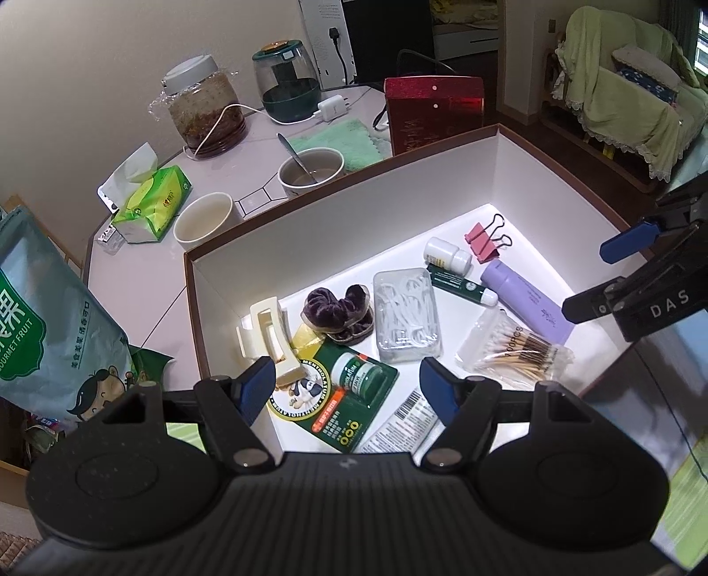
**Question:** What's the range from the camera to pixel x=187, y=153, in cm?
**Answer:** 65.6 cm

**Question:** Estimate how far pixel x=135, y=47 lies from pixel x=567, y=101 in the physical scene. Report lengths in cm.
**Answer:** 207.5 cm

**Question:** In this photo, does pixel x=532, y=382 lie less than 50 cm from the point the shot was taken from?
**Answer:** yes

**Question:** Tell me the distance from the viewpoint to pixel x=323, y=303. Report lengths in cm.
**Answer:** 29.9 cm

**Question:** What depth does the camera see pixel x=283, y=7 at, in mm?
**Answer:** 785 mm

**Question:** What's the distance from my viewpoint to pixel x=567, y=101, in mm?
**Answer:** 1374 mm

